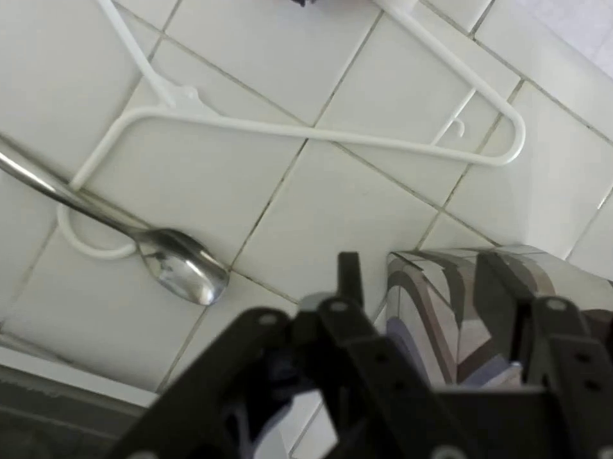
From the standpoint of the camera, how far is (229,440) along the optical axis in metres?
0.086

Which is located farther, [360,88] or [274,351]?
[360,88]

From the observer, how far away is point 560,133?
1.114 ft

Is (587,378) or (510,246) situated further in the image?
(510,246)

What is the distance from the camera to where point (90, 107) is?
30.6 cm

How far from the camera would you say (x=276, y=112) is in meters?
0.317

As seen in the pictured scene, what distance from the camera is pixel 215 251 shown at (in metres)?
0.332

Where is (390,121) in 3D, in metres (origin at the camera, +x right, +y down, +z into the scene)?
(0.059, -0.076, 0.325)

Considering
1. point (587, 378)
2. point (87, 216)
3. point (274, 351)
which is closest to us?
point (587, 378)

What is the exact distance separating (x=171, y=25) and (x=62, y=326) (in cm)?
21.4

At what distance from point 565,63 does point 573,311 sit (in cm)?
28.0

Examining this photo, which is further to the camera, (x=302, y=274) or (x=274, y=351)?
(x=302, y=274)

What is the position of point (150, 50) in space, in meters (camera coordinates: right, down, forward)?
(-0.098, -0.113, 0.303)

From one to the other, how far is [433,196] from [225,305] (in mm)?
170

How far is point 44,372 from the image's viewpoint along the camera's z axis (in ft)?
0.977

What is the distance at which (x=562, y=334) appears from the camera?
0.104 meters

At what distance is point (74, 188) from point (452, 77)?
26.3cm

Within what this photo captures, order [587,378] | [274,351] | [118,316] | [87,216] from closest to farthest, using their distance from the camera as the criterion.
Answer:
1. [587,378]
2. [274,351]
3. [87,216]
4. [118,316]

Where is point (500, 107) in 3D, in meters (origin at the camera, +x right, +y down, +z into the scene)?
(0.139, -0.088, 0.329)

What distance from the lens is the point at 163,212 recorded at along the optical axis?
32.3 cm

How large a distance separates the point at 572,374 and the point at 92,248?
0.992 feet

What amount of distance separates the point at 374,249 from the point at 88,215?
192 mm

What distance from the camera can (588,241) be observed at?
358mm
